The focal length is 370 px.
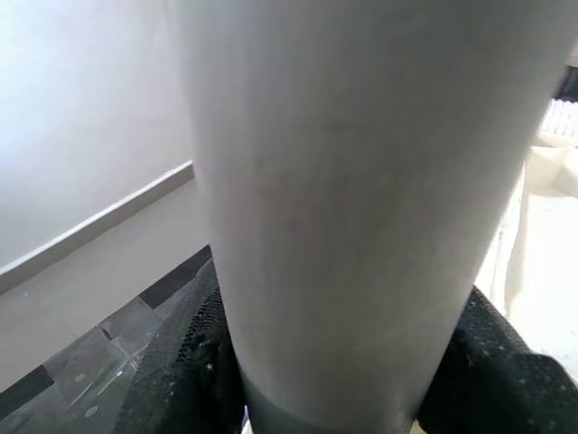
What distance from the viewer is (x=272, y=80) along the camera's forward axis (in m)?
0.040

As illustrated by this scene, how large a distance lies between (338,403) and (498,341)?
0.028 meters

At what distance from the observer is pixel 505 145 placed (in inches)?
1.70

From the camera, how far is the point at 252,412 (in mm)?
65

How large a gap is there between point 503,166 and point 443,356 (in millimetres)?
34

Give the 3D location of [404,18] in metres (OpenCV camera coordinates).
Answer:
(0.011, -0.019, 0.036)

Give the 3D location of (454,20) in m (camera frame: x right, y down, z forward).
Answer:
(0.016, -0.019, 0.036)

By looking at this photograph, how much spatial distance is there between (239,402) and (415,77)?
0.059 m

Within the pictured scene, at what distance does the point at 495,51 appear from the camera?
0.037m

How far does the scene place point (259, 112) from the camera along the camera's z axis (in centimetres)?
4.2

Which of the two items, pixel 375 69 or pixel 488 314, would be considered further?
pixel 488 314

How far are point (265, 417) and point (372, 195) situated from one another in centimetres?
4.3

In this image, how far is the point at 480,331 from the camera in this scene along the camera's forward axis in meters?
0.060

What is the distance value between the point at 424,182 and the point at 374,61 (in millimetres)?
15

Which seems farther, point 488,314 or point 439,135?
point 488,314

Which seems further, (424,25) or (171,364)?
(171,364)

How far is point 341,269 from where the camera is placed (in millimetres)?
50

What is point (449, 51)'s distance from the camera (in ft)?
0.120

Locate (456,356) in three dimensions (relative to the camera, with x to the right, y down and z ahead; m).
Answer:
(0.027, 0.024, 0.060)

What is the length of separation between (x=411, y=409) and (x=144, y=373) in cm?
4.4

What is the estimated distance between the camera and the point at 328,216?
4.6cm
